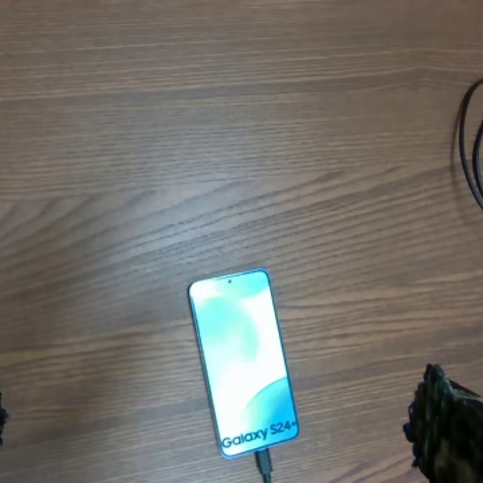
How far must I translate sideways so my jaws align with the phone? Use centimetres. A rough figure will do.
3 cm to the right

In the approach direction, what's the distance between the fingertips and the phone? Use centimetres. A rough figure will do.
23 cm

